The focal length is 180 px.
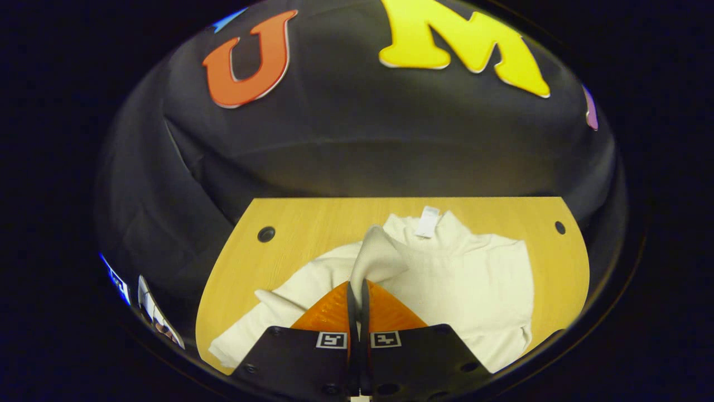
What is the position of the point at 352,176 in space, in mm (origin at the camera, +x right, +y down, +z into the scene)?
(-14, -81, 430)

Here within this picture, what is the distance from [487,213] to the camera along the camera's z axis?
37.9cm

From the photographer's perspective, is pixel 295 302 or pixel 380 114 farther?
pixel 380 114

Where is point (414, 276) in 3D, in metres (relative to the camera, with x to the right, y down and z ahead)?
(0.100, 0.142, 0.286)

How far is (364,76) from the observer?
0.808ft

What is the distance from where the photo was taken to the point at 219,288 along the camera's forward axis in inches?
11.34

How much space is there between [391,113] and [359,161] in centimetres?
14.3

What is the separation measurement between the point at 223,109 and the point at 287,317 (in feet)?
1.858

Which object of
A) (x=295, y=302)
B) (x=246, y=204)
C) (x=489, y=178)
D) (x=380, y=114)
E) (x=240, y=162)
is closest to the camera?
(x=295, y=302)

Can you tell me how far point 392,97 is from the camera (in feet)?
0.888

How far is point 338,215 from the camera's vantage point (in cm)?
43.7

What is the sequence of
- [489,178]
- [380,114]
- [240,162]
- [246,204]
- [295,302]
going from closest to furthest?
[295,302], [380,114], [489,178], [240,162], [246,204]

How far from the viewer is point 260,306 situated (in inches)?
9.88

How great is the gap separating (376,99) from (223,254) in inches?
21.76

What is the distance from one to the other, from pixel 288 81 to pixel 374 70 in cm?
17.7

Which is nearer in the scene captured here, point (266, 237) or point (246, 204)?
point (266, 237)

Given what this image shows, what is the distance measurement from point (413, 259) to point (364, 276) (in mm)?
192

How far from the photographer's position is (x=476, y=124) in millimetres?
270

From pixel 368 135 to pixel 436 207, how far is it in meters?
0.253

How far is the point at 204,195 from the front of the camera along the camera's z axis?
50.8cm

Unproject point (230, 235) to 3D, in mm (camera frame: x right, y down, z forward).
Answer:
(-369, 99, 415)

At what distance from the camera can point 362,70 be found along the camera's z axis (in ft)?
0.773

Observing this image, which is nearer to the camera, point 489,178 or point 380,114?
point 380,114
